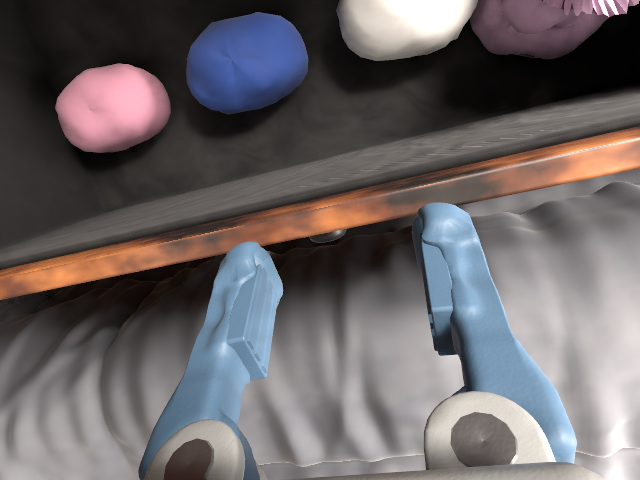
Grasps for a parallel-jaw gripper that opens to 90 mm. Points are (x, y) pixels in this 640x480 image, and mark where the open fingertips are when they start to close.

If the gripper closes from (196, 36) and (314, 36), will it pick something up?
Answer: Yes

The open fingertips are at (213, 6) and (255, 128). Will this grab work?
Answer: Yes

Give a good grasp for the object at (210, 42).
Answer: [[234, 2], [260, 124]]

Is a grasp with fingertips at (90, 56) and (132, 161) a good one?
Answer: Yes

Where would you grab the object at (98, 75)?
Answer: [[89, 59], [139, 156]]

